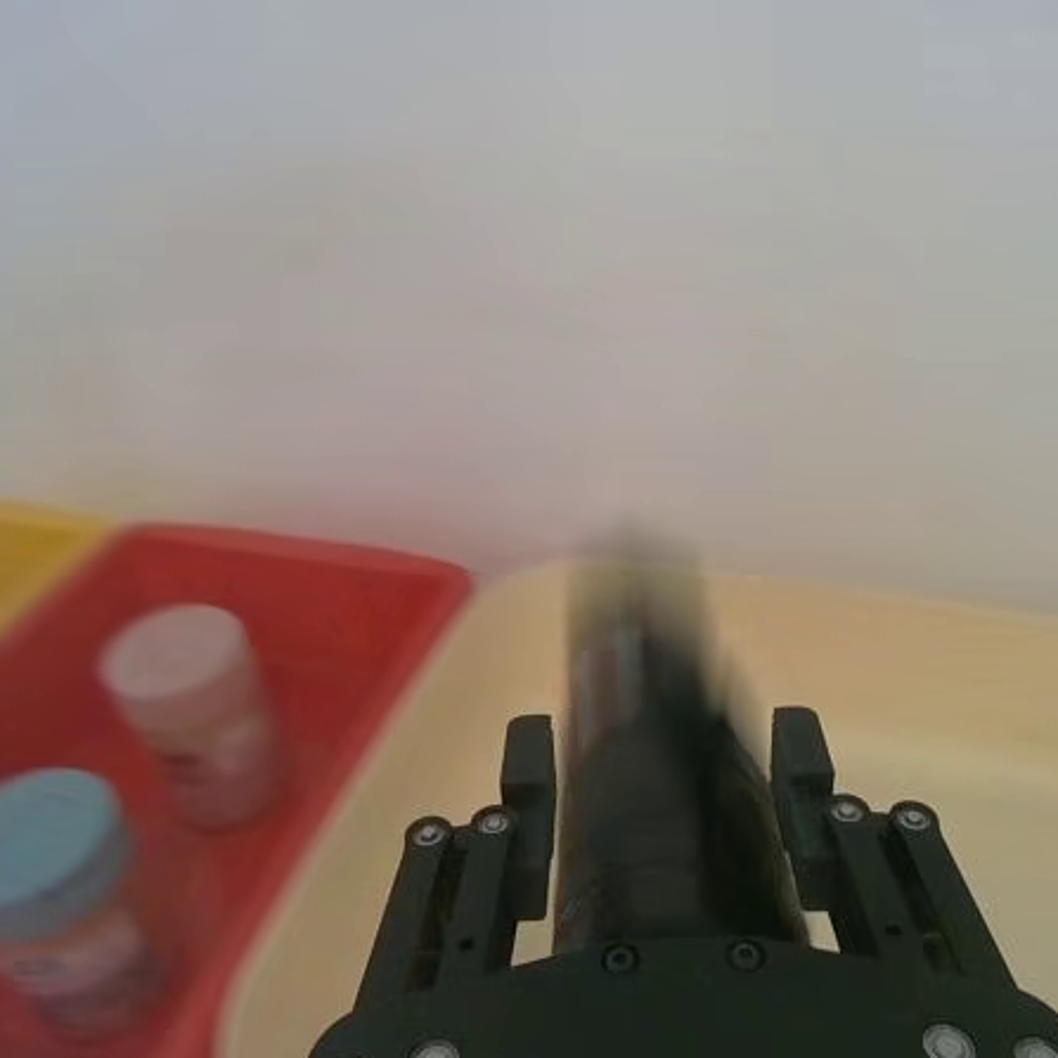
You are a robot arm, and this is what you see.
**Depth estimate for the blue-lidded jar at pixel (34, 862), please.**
31.3 cm or so.

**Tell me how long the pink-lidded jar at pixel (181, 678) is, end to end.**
Roughly 10.4 cm.

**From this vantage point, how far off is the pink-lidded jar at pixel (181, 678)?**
That's 39.7 cm.

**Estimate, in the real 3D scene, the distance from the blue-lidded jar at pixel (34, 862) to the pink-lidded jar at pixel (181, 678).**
~9.9 cm

